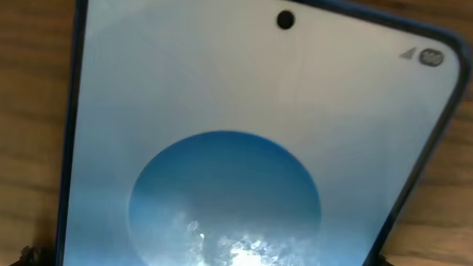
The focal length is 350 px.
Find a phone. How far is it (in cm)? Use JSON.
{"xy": [264, 96], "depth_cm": 7.1}
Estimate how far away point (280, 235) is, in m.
0.082
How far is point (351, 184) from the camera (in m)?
0.079
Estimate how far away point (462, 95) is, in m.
0.076
